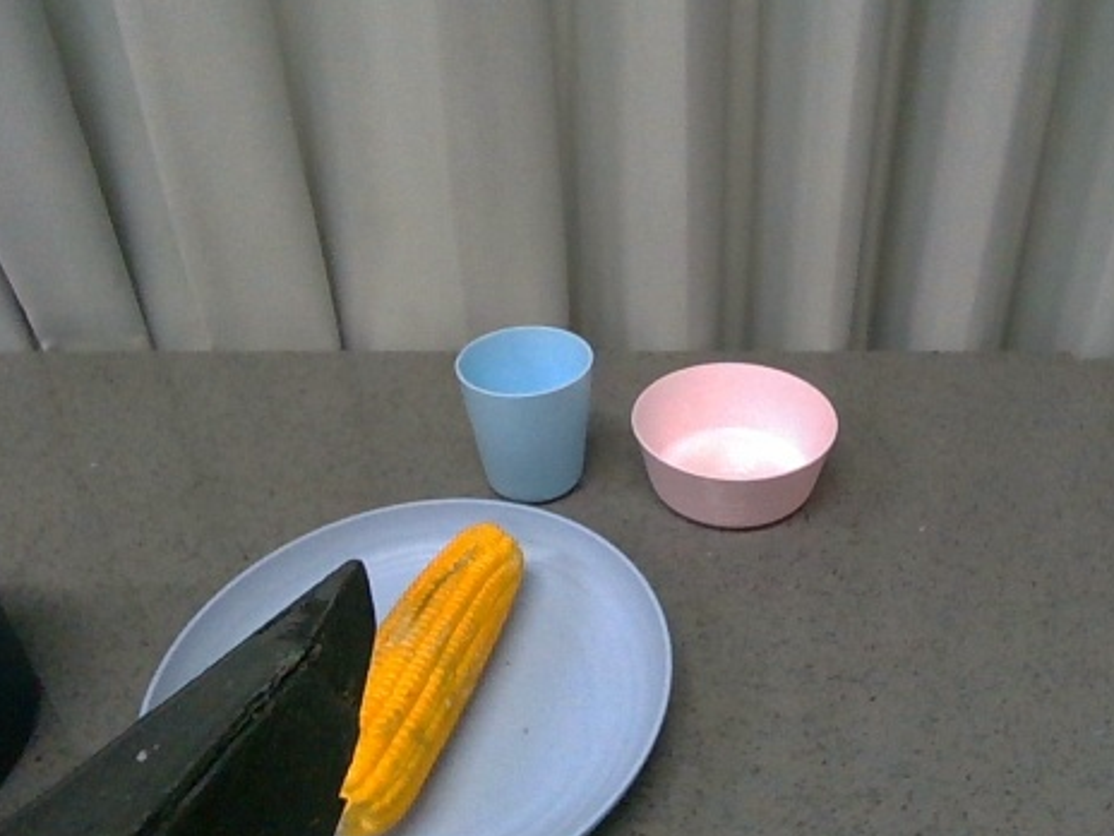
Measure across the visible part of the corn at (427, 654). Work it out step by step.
Real size ≈ 15.7 cm
Opposite edges: (338, 834), (493, 524)
Apparent size = √((493 − 338)² + (834 − 524)²) = 347 px
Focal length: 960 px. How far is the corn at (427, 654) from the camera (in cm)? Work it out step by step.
Depth = focal length × real size / apparent size = 960 × 15.7 / 347 = 43.4 cm
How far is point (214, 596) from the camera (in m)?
0.499
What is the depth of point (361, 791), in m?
0.347
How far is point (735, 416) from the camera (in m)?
0.612
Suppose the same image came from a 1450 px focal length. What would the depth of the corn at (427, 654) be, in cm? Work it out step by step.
Depth = focal length × real size / apparent size = 1450 × 15.7 / 347 = 65.6 cm
